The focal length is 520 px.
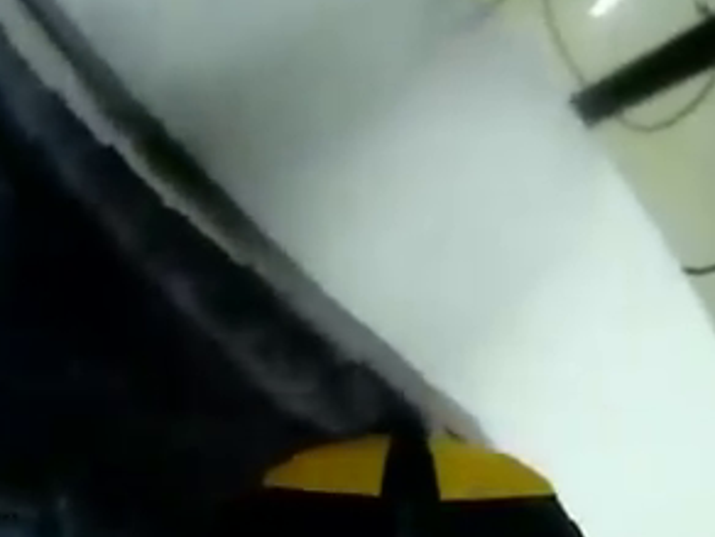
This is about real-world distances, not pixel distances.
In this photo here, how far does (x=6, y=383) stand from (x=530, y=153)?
0.174 m

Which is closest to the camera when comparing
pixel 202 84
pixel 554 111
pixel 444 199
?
pixel 202 84

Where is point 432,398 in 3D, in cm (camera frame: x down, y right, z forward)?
(3.7, 2.1, 14.5)

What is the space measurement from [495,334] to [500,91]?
0.276 ft

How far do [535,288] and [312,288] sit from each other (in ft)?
0.249

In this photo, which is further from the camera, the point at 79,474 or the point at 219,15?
the point at 219,15

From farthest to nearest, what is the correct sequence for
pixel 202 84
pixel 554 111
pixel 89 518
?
pixel 554 111, pixel 202 84, pixel 89 518

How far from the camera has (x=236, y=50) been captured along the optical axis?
138mm

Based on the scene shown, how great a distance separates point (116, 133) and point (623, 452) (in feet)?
0.665

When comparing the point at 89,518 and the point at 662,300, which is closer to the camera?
the point at 89,518

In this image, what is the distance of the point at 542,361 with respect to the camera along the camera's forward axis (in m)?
0.164

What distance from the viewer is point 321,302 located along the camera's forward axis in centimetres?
13.8

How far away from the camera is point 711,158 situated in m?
1.469

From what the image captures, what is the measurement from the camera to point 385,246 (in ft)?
0.486

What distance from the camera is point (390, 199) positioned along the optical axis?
150 mm

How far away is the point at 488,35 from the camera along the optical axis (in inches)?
6.78

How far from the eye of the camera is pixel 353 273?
0.144 metres

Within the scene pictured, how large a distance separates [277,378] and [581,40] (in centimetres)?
147.0

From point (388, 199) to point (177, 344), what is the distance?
72 millimetres

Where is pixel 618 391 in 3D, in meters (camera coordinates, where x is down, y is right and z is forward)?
(0.049, 0.097, 0.176)

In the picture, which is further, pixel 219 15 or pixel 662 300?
pixel 662 300

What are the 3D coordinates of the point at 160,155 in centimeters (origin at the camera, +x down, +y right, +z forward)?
(-2.8, -5.2, 12.7)

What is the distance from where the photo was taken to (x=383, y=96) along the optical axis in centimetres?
15.3
